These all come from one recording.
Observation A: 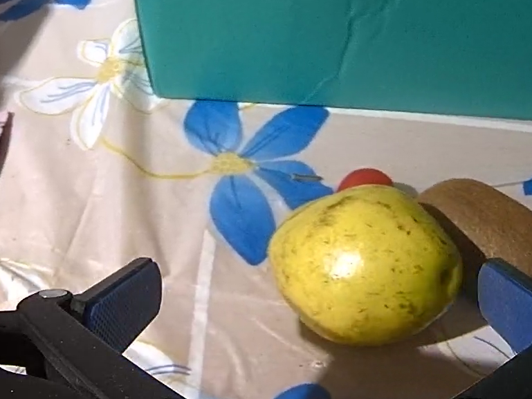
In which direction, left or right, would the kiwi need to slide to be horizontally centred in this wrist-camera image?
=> left
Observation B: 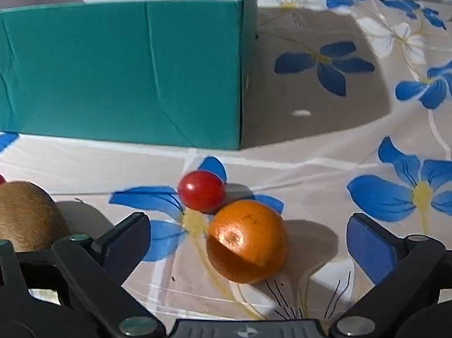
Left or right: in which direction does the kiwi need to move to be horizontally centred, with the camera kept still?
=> right
